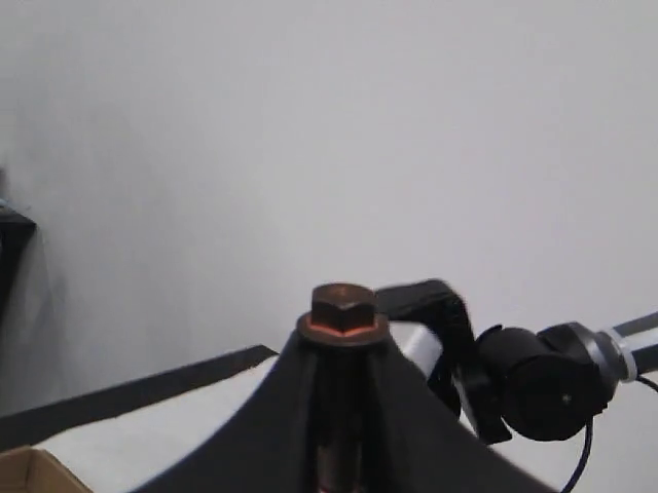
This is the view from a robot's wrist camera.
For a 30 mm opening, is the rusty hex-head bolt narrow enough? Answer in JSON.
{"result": true}
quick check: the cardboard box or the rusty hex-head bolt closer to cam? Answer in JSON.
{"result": "rusty hex-head bolt"}
